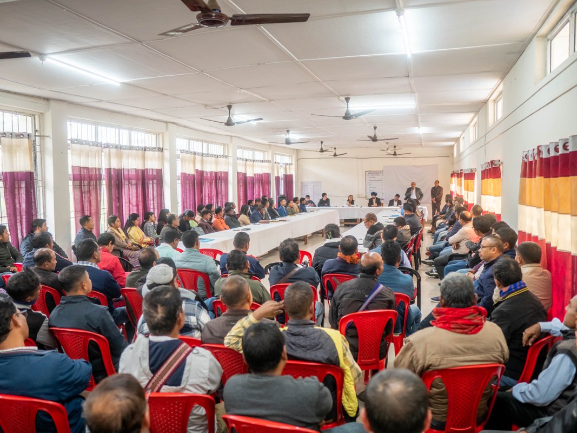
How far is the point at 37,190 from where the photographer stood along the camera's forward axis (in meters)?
6.59

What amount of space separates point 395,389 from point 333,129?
32.2 ft

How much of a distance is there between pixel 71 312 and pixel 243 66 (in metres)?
3.31

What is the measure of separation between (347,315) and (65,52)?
12.3 feet

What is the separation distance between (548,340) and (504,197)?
12.7 feet

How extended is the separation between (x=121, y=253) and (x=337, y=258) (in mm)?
3919

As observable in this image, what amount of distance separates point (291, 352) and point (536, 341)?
4.31ft

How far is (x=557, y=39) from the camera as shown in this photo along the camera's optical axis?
12.0 feet

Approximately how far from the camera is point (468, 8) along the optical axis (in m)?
3.17

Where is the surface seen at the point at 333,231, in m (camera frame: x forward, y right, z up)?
(5.65, 0.63, -0.21)

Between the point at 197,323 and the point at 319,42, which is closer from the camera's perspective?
the point at 197,323

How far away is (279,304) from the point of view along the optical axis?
220cm

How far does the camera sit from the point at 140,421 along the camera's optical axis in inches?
47.6

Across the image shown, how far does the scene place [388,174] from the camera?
16.9m

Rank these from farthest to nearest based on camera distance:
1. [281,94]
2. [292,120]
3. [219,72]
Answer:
[292,120] → [281,94] → [219,72]

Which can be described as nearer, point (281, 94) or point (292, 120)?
point (281, 94)

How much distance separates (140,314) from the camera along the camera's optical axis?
3351 millimetres

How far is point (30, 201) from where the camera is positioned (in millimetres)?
6242

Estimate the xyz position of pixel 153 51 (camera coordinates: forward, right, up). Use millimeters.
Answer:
(4066, -1331, 1635)

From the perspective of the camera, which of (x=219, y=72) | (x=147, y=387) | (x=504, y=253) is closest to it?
(x=147, y=387)

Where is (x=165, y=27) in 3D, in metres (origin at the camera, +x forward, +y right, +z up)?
(3.47, -1.04, 1.59)

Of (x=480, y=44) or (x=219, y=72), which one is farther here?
(x=219, y=72)

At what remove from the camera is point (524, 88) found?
4387 mm
